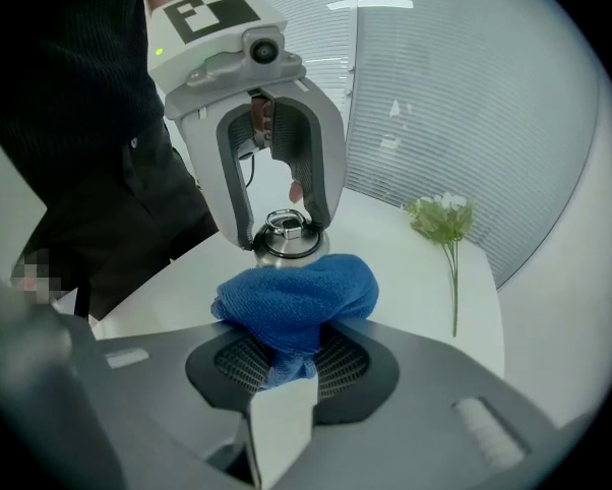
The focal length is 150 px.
distance from camera to the blue cloth - 87mm.
